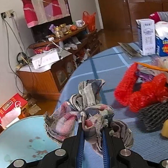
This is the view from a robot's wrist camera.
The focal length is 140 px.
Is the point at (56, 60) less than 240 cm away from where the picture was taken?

Yep

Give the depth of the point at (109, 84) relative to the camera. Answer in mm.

347 mm

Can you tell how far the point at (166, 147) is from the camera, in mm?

159 mm

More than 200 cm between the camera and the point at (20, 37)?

Nope

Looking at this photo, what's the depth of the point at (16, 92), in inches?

54.9 in

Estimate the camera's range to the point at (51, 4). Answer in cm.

156.3 cm

